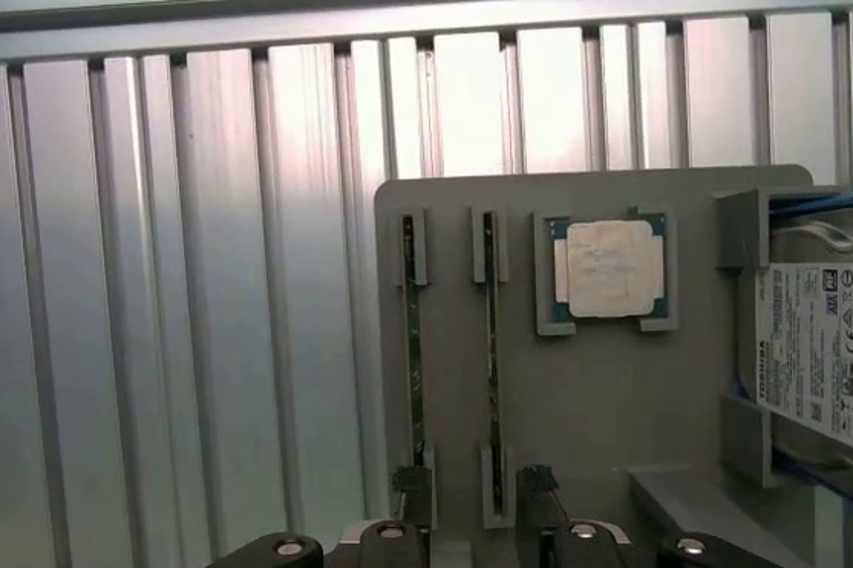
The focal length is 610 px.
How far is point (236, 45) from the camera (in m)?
0.290
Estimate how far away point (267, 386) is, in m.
0.297
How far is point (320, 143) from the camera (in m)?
0.291
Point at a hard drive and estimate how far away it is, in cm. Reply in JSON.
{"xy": [836, 320], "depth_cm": 20.6}
